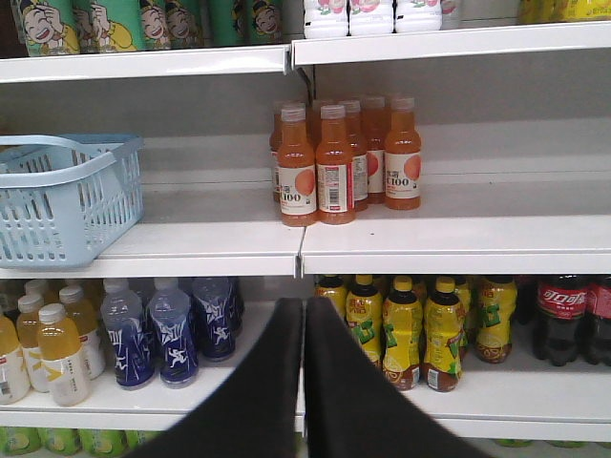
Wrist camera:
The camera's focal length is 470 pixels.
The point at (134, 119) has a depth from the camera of 1020 mm.
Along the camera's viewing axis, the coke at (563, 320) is 841 mm out.
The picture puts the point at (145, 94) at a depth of 998 mm.
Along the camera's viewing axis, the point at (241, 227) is 820 mm out.
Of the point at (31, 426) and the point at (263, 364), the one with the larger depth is the point at (31, 426).
